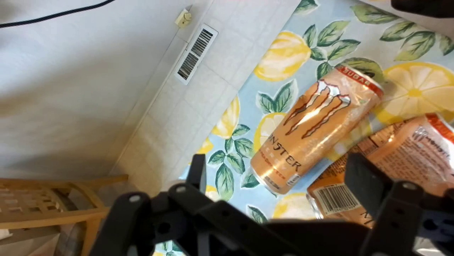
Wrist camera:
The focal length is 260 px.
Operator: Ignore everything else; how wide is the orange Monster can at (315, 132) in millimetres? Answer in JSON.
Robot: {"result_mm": 56}
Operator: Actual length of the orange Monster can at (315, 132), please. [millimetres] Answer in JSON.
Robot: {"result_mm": 146}
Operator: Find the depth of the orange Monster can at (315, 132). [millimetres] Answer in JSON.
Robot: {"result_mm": 255}
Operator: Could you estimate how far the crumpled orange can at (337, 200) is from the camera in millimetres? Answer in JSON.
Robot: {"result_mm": 248}
